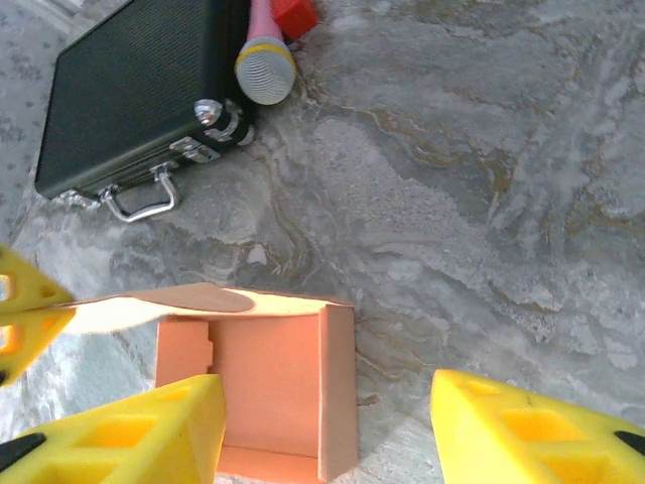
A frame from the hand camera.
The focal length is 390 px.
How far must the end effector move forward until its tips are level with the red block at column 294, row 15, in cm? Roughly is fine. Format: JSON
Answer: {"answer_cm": 34}
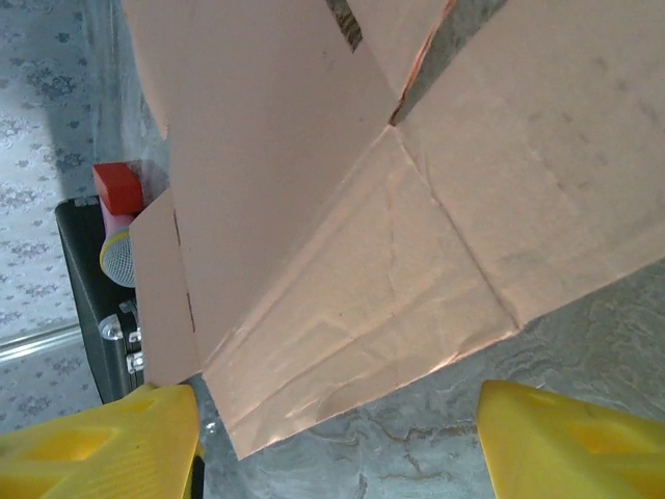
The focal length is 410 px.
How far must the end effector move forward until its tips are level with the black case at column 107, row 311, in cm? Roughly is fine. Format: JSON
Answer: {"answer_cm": 22}
